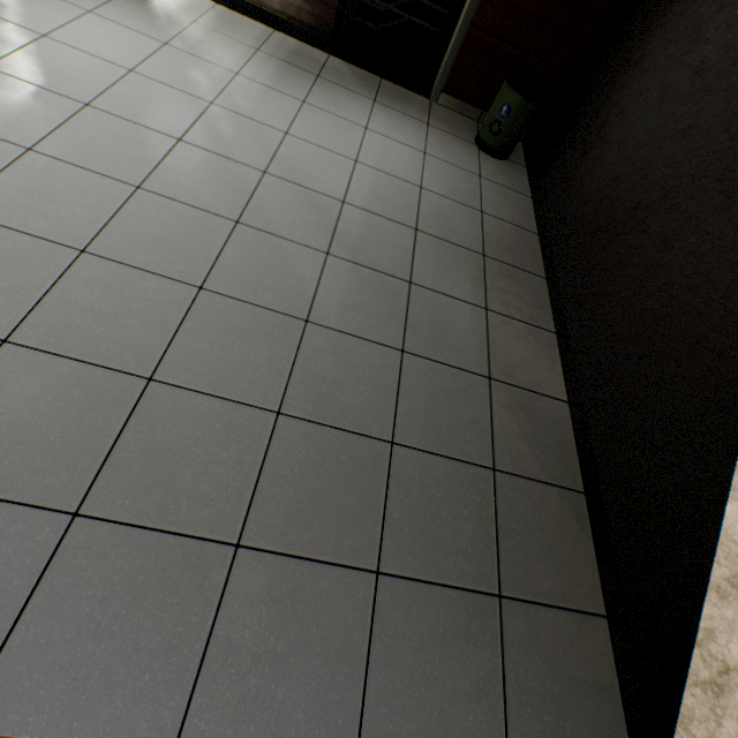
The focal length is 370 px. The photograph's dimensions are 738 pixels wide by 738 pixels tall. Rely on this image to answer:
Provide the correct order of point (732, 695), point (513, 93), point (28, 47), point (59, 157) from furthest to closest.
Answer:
point (513, 93) > point (28, 47) > point (59, 157) > point (732, 695)

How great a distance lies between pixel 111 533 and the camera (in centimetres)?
115

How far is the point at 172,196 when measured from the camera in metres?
1.92

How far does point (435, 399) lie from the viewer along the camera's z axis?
1.79m

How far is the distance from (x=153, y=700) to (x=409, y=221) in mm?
2519

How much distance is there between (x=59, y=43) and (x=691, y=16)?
377 centimetres

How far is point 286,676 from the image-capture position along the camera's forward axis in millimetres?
1110

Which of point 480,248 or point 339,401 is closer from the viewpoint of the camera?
point 339,401

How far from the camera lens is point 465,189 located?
288 cm

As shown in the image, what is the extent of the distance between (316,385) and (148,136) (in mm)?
1784

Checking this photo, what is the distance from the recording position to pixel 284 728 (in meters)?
1.05

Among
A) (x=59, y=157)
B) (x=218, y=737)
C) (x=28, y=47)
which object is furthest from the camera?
(x=28, y=47)

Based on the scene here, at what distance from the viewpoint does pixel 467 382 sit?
191 cm

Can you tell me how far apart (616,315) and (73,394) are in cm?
256

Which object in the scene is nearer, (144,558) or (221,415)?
(144,558)

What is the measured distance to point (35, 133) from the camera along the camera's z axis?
6.08ft

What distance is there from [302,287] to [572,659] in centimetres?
193

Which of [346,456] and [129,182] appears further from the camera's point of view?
[129,182]

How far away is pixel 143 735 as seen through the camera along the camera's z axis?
0.96 meters

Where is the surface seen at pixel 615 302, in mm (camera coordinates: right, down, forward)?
(1384, -373, 2074)

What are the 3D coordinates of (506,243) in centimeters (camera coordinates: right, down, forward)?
(100, -91, 268)

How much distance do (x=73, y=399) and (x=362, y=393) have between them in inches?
42.7

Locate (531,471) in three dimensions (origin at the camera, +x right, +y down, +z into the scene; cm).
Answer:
(77, 48, 175)
